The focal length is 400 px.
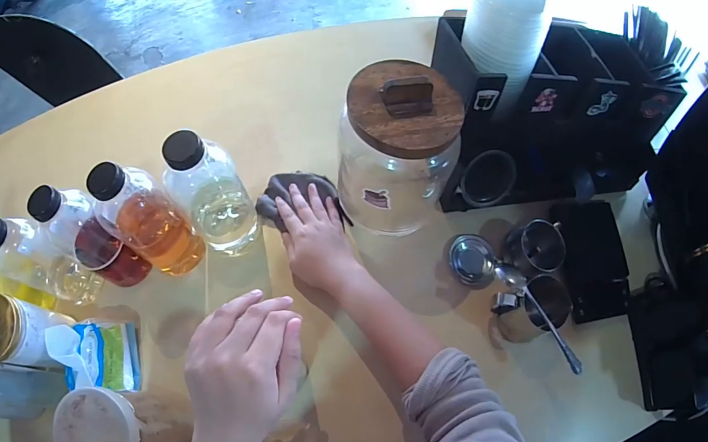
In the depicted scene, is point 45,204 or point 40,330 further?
point 40,330

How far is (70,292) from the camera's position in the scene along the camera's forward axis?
494mm

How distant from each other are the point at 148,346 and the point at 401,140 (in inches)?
16.87

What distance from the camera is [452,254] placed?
56.9 centimetres

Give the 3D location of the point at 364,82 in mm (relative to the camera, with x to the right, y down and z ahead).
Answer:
(16, -152, 423)

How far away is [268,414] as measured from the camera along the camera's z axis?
26.7 centimetres

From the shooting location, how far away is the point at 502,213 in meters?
0.612

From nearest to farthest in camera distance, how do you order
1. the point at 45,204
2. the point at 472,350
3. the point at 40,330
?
the point at 45,204, the point at 40,330, the point at 472,350

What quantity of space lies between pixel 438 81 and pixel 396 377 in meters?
0.338

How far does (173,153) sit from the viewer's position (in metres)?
0.359

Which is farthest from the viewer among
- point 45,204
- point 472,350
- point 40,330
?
point 472,350

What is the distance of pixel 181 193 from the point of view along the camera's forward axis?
1.523ft

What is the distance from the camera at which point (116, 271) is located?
1.591 ft

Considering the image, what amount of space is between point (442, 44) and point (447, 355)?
0.370 metres

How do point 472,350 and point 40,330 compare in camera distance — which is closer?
point 40,330

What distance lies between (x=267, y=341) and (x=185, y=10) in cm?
333.4

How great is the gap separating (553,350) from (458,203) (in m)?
0.249

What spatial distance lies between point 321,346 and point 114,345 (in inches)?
11.01

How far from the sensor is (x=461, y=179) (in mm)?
528

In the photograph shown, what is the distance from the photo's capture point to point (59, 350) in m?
0.394

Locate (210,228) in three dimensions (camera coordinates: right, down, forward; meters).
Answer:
(-0.193, 0.008, 0.521)

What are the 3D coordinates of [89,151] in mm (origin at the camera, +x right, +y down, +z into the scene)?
(-476, -148, 623)

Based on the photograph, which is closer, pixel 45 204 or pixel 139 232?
pixel 45 204
